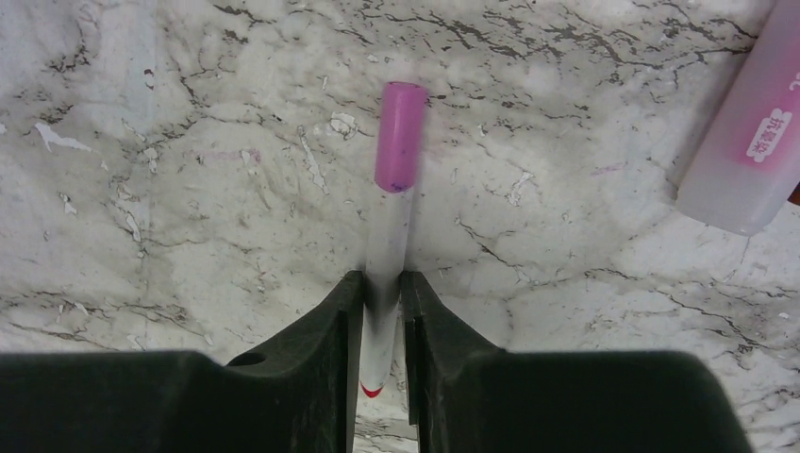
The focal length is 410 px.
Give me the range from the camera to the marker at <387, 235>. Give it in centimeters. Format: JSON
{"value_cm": 13.7}

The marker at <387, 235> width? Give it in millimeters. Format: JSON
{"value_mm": 13}

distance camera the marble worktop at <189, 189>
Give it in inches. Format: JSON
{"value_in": 5.6}

